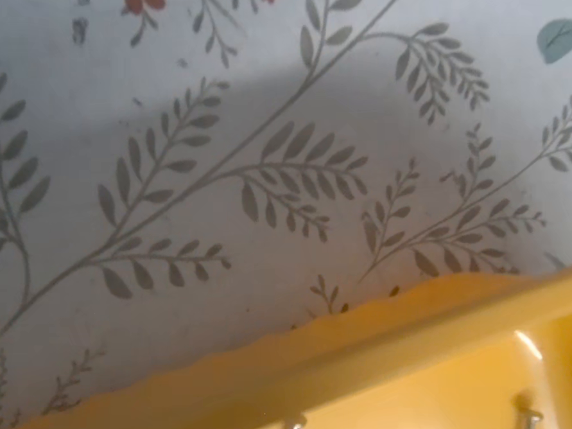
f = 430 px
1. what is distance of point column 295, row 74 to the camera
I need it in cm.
Point column 295, row 74 sits about 12.5cm away.
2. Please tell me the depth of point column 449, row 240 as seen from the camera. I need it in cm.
It's 13.2cm away.
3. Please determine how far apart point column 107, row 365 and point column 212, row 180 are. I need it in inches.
I get 2.2in.
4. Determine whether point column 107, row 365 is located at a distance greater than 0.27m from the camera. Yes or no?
no
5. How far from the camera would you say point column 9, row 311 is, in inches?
Its depth is about 4.5in.
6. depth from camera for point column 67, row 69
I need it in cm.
It's roughly 11.6cm from the lens.
